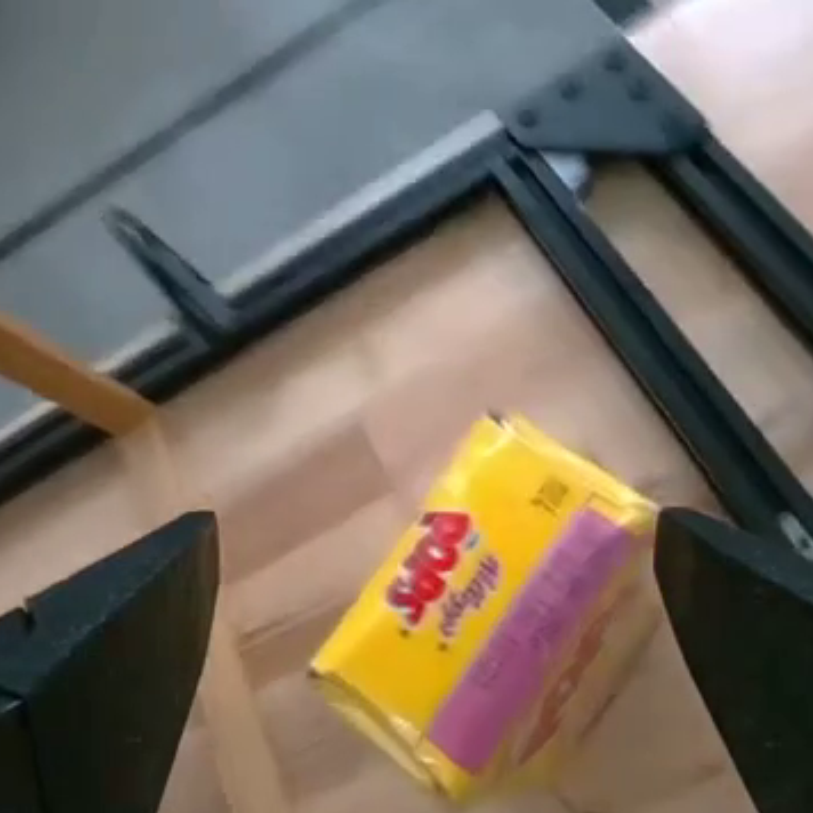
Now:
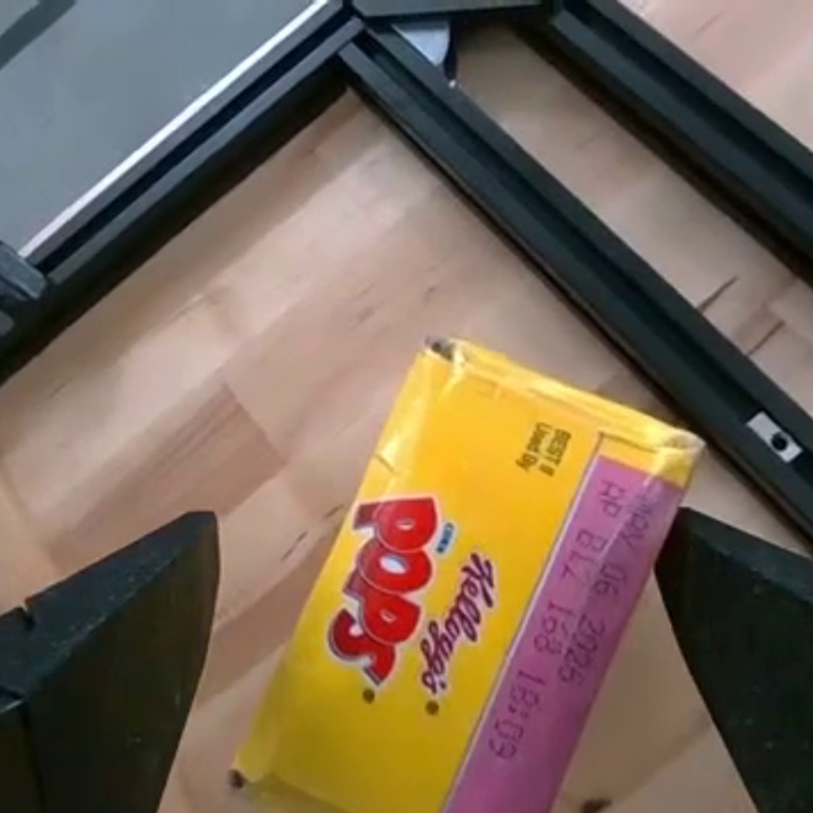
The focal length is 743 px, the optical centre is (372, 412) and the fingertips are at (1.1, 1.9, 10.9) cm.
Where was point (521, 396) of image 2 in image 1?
[543, 458]
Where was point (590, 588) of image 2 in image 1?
[561, 590]
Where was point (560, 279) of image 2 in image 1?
[639, 375]
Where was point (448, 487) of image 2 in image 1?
[481, 509]
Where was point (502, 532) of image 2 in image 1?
[510, 544]
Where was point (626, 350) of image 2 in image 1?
[687, 444]
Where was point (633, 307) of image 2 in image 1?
[695, 407]
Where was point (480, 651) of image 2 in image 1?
[480, 617]
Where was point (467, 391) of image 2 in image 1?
[508, 449]
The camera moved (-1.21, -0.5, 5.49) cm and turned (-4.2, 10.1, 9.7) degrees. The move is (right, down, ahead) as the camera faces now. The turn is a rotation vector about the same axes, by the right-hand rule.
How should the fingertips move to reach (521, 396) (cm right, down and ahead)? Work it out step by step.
In image 1: (543, 458)
Lens distortion: small
Without the rotation = (543, 458) rotated by (4.2, -10.1, -9.7) degrees = (410, 385)
Disparity in x = 410 - 521 = -111 px
Pixels from centre = 410 - 372 = 38 px
Depth = (focal length * move right - pixels from centre * move ahead) / disparity = (743 * (-1.21) - 38 * 5.49) / (-111) = (-899.03 - 208.62) / (-111) = -1107.65 / (-111) = 10.0 cm
Right of the camera = (x - centre x) * depth / focal length = (521 - 372) * 10.0 / 743 = 2.0 cm
Down from the camera = (y - centre y) * depth / focal length = (396 - 412) * 10.0 / 743 = -0.2 cm
Offset = (right, down, depth) - fingertips = (2.0, -0.2, 10.0) - (1.1, 1.9, 10.9) = (0.9, -2.1, -0.9) cm
Would the fingertips close on that exact spot? no
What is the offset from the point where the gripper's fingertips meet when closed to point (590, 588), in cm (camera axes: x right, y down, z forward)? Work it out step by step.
In image 1: (561, 590)
Lens distortion: small
Without the rotation = (561, 590) rotated by (4.2, -10.1, -9.7) degrees = (447, 507)
Disparity in x = 447 - 590 = -143 px
Pixels from centre = 447 - 372 = 75 px
Depth = (focal length * move right - pixels from centre * move ahead) / disparity = (743 * (-1.21) - 75 * 5.49) / (-143) = (-899.03 - 411.75) / (-143) = -1310.78 / (-143) = 9.2 cm
Right of the camera = (x - centre x) * depth / focal length = (590 - 372) * 9.2 / 743 = 2.7 cm
Down from the camera = (y - centre y) * depth / focal length = (588 - 412) * 9.2 / 743 = 2.2 cm
Offset = (right, down, depth) - fingertips = (2.7, 2.2, 9.2) - (1.1, 1.9, 10.9) = (1.6, 0.3, -1.7) cm
Would the fingertips close on that exact spot? yes
